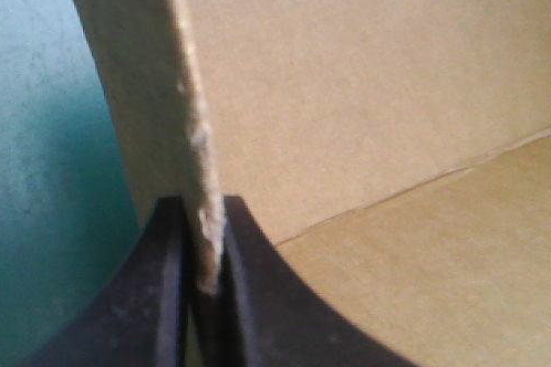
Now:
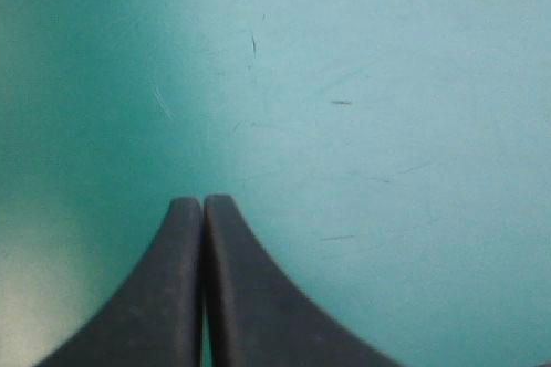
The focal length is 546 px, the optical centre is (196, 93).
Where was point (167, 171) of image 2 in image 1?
out of view
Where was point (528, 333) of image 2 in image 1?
out of view
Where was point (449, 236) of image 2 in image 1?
out of view
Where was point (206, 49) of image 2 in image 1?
out of view
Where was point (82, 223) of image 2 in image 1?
out of view
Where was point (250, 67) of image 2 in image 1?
out of view
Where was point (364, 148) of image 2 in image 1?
out of view
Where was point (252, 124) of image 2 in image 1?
out of view
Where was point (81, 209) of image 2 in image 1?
out of view
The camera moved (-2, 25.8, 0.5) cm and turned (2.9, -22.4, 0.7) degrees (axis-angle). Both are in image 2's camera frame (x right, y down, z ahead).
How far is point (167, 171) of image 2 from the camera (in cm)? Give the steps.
In image 1: out of view, so can't triangulate
Depth by eye ≈ 25.5 cm
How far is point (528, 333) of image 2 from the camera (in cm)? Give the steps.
In image 1: out of view, so can't triangulate
Depth by eye ≈ 22.4 cm
